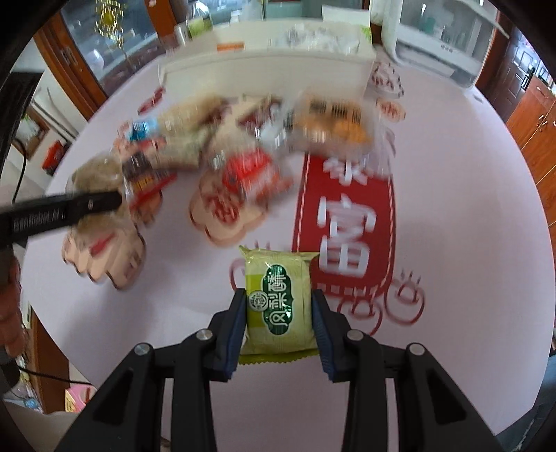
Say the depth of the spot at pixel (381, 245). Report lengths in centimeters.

The spot at pixel (381, 245) sits 17.2 centimeters from the camera.

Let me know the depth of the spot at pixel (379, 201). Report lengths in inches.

Looking through the camera, the spot at pixel (379, 201) is about 7.3 inches away.

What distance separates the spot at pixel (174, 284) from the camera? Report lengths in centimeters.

The spot at pixel (174, 284) sits 17.4 centimeters from the camera.

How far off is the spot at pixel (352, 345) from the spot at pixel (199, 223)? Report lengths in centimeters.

The spot at pixel (199, 223) and the spot at pixel (352, 345) sit about 17.1 centimeters from each other.

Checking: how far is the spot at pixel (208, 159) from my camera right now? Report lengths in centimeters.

In this image, the depth of the spot at pixel (208, 159) is roughly 21.2 centimeters.

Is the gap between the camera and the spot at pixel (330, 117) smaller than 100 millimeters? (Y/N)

N

